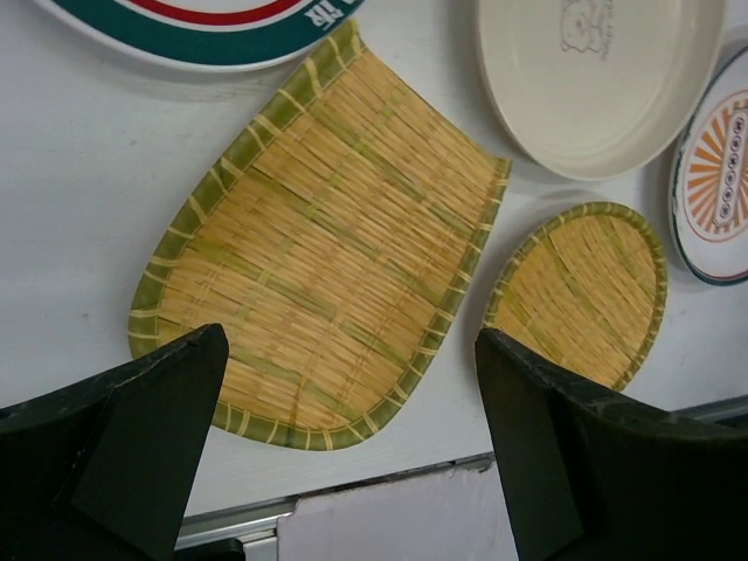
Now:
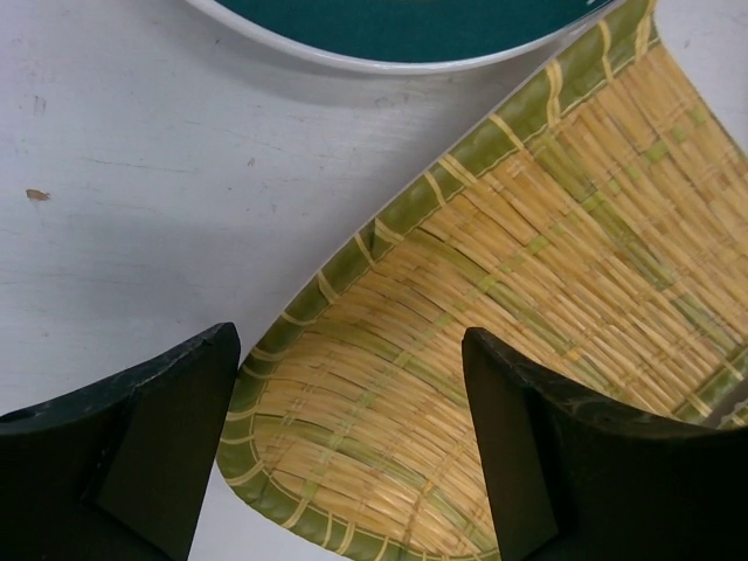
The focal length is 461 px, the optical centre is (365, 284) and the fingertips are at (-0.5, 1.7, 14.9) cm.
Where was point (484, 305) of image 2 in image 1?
[312, 229]
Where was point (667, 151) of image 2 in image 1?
[393, 110]
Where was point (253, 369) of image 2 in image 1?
[152, 273]
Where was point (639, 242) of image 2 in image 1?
[396, 170]
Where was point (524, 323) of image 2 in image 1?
[343, 240]
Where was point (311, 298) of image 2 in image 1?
[188, 216]
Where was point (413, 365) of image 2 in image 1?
[273, 282]
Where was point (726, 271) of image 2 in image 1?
[452, 183]
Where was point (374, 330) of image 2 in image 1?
[238, 253]
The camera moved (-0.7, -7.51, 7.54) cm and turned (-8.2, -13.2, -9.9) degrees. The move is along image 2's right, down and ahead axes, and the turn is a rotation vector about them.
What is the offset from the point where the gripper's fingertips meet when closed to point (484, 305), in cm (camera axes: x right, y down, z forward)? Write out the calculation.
In image 1: (312, 229)
Lens distortion: small
Corrected for the turn = (312, 229) rotated by (8.2, 13.2, 9.9) degrees = (435, 161)
Disparity in y = 161 - 305 = -144 px
Pixels from centre = 161 - 284 = -123 px
Depth = (focal length * move down - pixels from centre * move ahead) / disparity = (461 * (-7.51) - (-123) * 7.54) / (-144) = (-3462.11 - (-927.42)) / (-144) = -2534.69 / (-144) = 17.6 cm
Right of the camera = (x - centre x) * depth / focal length = (484 - 365) * 17.6 / 461 = 4.5 cm
Down from the camera = (y - centre y) * depth / focal length = (305 - 284) * 17.6 / 461 = 0.8 cm
Offset = (right, down, depth) - fingertips = (4.5, 0.8, 17.6) - (-0.5, 1.7, 14.9) = (5.0, -0.9, 2.7) cm
Would closing now pinch that exact spot? no
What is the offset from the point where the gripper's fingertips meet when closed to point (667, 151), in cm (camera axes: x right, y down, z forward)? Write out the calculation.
In image 1: (393, 110)
Lens distortion: small
Corrected for the turn = (393, 110) rotated by (8.2, 13.2, 9.9) degrees = (549, 37)
Disparity in x = 549 - 667 = -118 px
Pixels from centre = 549 - 365 = 184 px
Depth = (focal length * move right - pixels from centre * move ahead) / disparity = (461 * (-0.7) - 184 * 7.54) / (-118) = (-322.7 - 1387.36) / (-118) = -1710.06 / (-118) = 14.5 cm
Right of the camera: about 9.7 cm
Down from the camera: about -4.3 cm
Offset = (right, down, depth) - fingertips = (9.7, -4.3, 14.5) - (-0.5, 1.7, 14.9) = (10.2, -6.0, -0.4) cm
Would closing now pinch that exact spot? no
